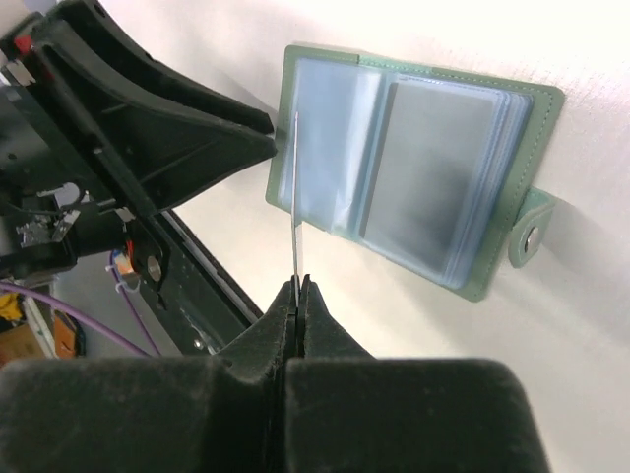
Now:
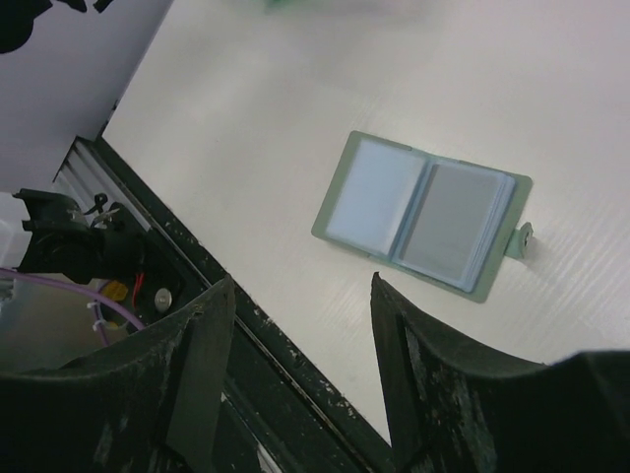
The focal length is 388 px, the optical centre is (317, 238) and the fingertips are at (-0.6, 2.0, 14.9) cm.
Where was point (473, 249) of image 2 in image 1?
[459, 227]
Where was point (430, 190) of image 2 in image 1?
[390, 131]
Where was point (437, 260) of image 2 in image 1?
[408, 242]
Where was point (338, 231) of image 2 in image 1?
[289, 197]
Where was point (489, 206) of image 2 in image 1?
[481, 154]
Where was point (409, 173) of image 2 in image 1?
[361, 104]
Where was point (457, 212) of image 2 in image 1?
[430, 166]
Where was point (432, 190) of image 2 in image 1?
[392, 131]
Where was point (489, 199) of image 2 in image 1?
[481, 142]
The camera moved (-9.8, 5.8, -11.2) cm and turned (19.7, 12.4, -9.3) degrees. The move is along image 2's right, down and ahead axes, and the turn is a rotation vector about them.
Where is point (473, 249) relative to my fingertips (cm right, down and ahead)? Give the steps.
Same point in image 1: (459, 227)
Lens distortion: small
Corrected for the turn = (459, 227) rotated by (-19.7, -12.4, 9.3) degrees = (363, 378)
Parallax in y = 378 - 249 = 129 px
Pixels from centre = 378 - 238 = 140 px
Depth = (focal length * move down - pixels from centre * move ahead) / parallax = (388 * 5.8 - 140 * (-11.2)) / 129 = (2250.4 - (-1568)) / 129 = 3818.4 / 129 = 29.6 cm
Right of the camera = (x - centre x) * depth / focal length = (473 - 317) * 29.6 / 388 = 11.9 cm
Down from the camera = (y - centre y) * depth / focal length = (249 - 238) * 29.6 / 388 = 0.8 cm
From the fingertips = (right, down, depth) - fingertips = (11.9, 0.8, 29.6) - (-0.6, 2.0, 14.9) = (12.5, -1.2, 14.7) cm
Between the fingers? no
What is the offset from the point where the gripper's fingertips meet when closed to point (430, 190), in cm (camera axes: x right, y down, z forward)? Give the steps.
Same point in image 1: (390, 131)
Lens distortion: small
Corrected for the turn = (390, 131) rotated by (-19.7, -12.4, 9.3) degrees = (309, 273)
Parallax in x = 309 - 430 = -121 px
Pixels from centre = 309 - 317 = -8 px
Depth = (focal length * move right - pixels from centre * move ahead) / parallax = (388 * (-9.8) - (-8) * (-11.2)) / (-121) = (-3802.4 - 89.6) / (-121) = -3892 / (-121) = 32.2 cm
Right of the camera = (x - centre x) * depth / focal length = (430 - 317) * 32.2 / 388 = 9.4 cm
Down from the camera = (y - centre y) * depth / focal length = (190 - 238) * 32.2 / 388 = -4.0 cm
From the fingertips = (right, down, depth) - fingertips = (9.4, -4.0, 32.2) - (-0.6, 2.0, 14.9) = (10.0, -6.0, 17.3) cm
Between the fingers? no
